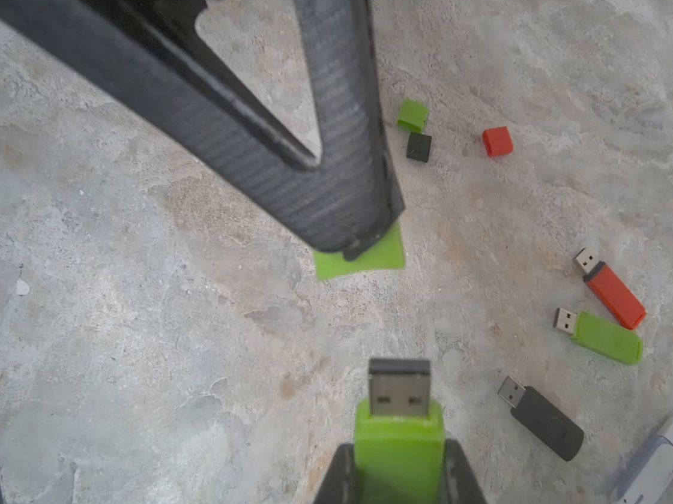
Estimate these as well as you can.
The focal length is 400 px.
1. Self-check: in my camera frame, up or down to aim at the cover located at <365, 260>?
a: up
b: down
a
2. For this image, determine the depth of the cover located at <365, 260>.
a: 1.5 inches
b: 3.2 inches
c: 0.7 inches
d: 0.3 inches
b
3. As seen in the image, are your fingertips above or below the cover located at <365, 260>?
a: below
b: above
a
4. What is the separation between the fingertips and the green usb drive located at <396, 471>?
0.6 inches
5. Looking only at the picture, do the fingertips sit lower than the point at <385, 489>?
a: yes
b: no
b
